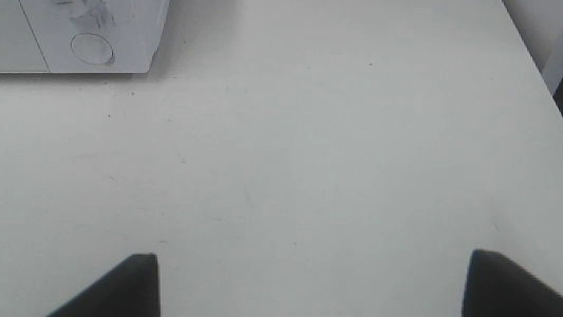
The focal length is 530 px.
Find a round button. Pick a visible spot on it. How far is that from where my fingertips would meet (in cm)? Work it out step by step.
Where the fingertips would meet: pixel (313, 289), depth: about 12.0 cm
Round button: pixel (91, 49), depth: about 48.6 cm
Forward = object depth - fingertip depth = 48.6 - 12.0 = 36.6 cm
Right of the fingertips: about -20.2 cm
Down from the fingertips: about -12.6 cm
Total distance = sqrt(forward^2 + right^2 + down^2) = sqrt(36.6^2 + (-20.2)^2 + (-12.6)^2) = 43.7 cm
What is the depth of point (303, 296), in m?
0.373
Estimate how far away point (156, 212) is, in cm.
42.0
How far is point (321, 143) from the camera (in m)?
0.474
